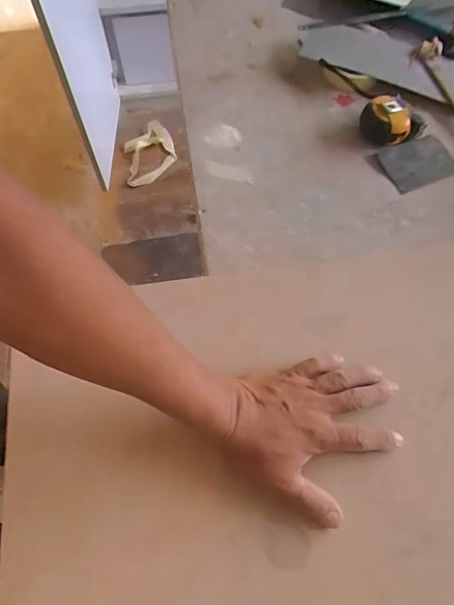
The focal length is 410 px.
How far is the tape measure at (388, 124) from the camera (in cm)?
60.4
